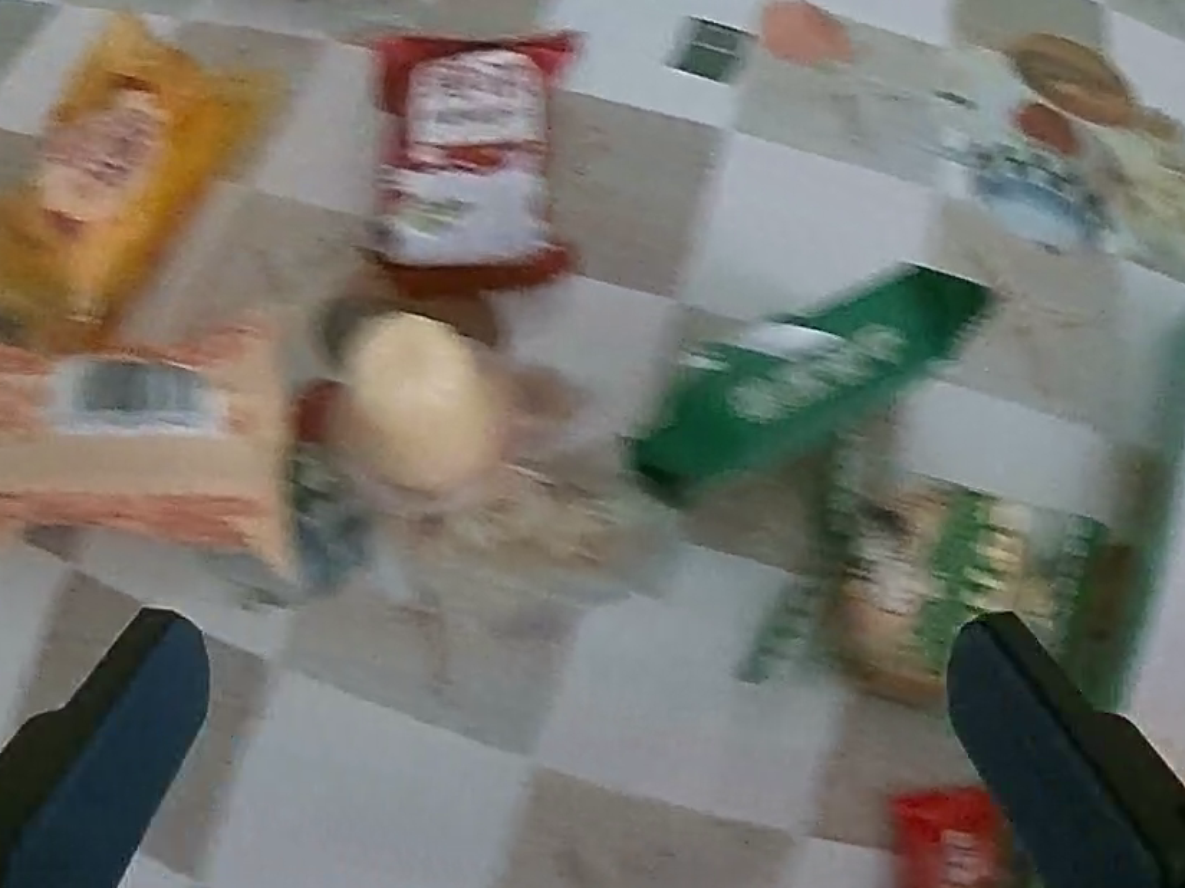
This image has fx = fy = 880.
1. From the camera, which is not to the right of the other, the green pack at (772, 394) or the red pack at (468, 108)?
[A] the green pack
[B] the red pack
B
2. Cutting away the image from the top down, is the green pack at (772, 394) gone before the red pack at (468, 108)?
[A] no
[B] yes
A
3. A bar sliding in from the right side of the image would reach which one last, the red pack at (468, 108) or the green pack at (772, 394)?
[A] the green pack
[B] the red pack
B
